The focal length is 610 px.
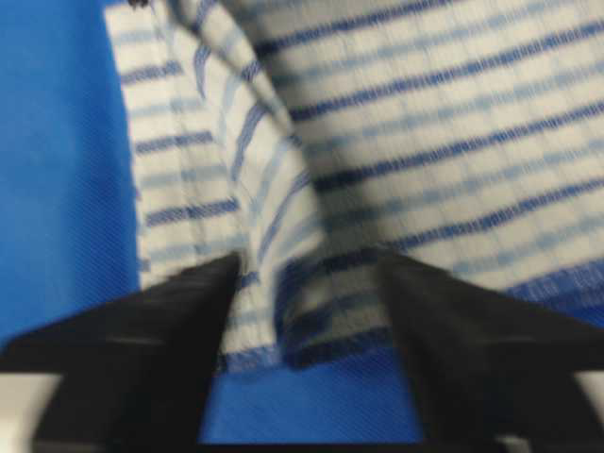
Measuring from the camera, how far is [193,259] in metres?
0.21

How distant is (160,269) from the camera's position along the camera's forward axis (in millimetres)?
206

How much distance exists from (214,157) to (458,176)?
0.08 m

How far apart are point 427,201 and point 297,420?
8.3 centimetres

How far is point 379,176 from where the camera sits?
8.19 inches

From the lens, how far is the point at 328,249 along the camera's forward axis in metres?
0.20

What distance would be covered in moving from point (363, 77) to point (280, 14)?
0.129 feet

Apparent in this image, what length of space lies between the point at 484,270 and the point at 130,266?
11.8 cm

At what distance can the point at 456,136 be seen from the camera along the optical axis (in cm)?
20.9

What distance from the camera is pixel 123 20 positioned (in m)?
0.23

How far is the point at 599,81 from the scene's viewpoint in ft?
0.68

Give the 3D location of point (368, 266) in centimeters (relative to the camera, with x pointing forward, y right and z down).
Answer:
(20.2, 2.3, 1.0)

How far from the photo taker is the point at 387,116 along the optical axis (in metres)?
0.21

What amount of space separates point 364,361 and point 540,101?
0.11 metres

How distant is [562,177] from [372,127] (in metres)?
0.07

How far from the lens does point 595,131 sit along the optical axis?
205 mm

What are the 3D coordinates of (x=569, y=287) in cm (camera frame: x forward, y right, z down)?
(19.5, 8.6, 1.7)

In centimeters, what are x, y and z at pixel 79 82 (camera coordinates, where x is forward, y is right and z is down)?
(23.1, -8.2, -5.7)
